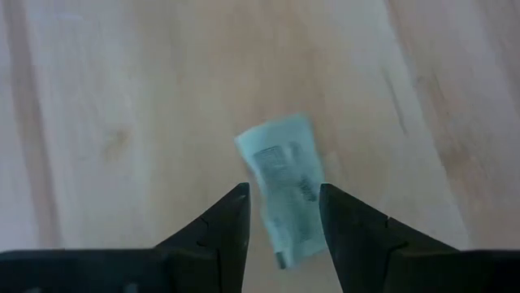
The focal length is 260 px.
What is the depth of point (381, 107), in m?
0.126
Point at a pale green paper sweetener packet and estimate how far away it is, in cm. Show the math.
Location: (286, 183)
Edge pixels: (269, 121), (315, 253)
Size in the image = √((315 - 269)² + (253 - 121)²) = 140 px
Actual size ≈ 6.2 cm
Distance from the camera = focal length · actual size / size in the image = 260 · 6.2 / 140 = 11.5 cm
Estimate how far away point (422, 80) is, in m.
0.128
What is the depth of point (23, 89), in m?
0.128
